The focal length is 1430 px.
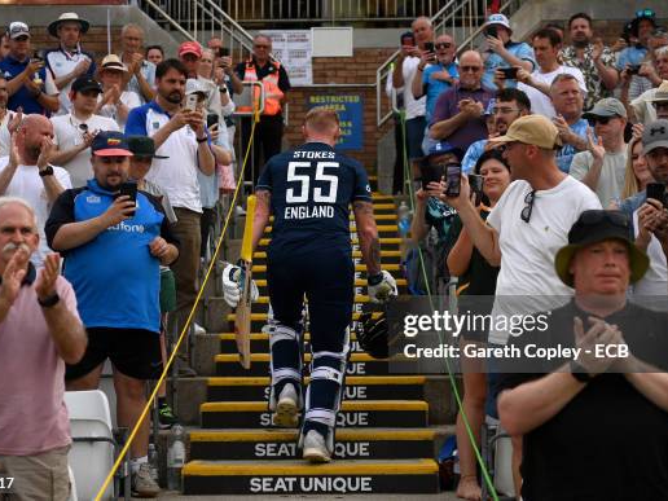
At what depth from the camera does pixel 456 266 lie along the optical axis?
27.3 feet

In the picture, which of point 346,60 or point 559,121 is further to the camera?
point 346,60

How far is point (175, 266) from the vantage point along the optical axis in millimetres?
10596

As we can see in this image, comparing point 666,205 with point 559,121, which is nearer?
point 666,205

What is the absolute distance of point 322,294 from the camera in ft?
29.3

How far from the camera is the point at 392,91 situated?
1659 cm

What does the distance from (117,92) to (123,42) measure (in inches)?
78.2

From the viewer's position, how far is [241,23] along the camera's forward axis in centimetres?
2084

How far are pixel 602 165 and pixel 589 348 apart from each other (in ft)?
17.5

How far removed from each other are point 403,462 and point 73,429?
2546 mm

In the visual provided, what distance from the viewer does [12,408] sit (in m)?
6.02

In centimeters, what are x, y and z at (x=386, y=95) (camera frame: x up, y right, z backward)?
(207, 70, -1906)

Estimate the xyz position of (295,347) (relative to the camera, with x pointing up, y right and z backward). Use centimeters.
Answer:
(-61, -24, -905)

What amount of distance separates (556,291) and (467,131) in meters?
5.04

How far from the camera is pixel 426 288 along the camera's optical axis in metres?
10.9

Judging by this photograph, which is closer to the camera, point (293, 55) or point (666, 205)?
point (666, 205)

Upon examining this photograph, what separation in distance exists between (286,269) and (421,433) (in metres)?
1.53

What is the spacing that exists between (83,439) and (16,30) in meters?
7.21

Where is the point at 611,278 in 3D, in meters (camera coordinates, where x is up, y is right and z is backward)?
(-0.09, 0.90, -4.65)

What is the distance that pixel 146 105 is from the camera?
36.8 feet

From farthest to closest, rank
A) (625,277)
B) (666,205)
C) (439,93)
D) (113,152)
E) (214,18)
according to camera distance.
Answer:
1. (214,18)
2. (439,93)
3. (113,152)
4. (666,205)
5. (625,277)

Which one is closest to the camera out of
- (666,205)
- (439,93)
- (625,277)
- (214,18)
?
(625,277)

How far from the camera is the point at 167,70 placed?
1109 centimetres
